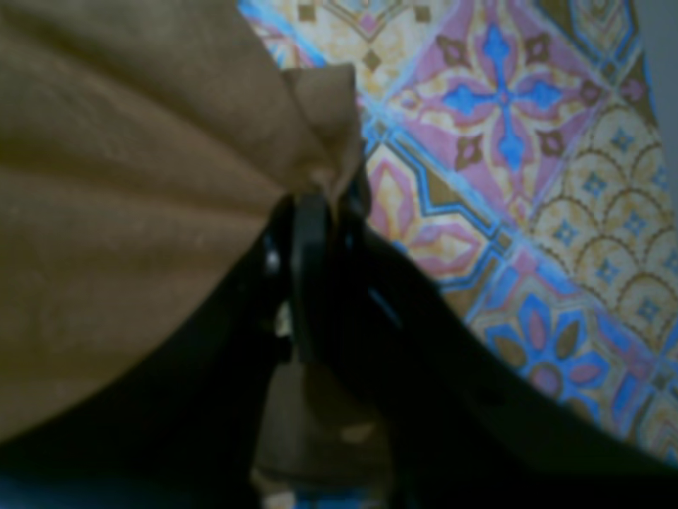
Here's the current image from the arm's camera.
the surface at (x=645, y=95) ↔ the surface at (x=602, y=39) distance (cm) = 3.5
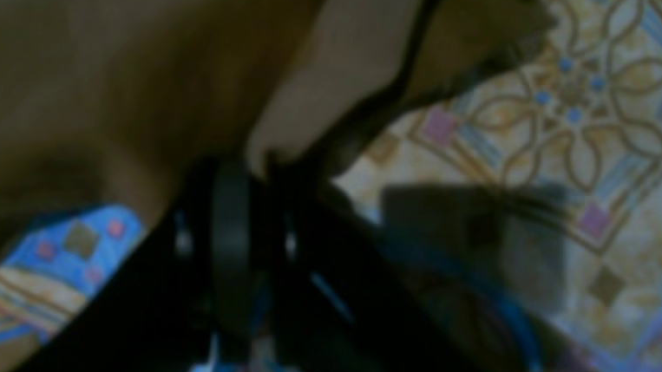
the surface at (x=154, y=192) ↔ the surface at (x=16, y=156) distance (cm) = 3.2
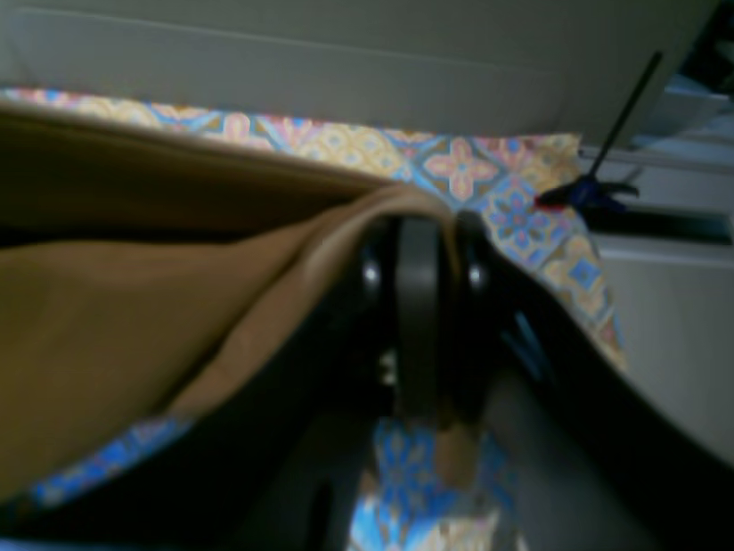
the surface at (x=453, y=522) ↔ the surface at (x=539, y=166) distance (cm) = 37.9
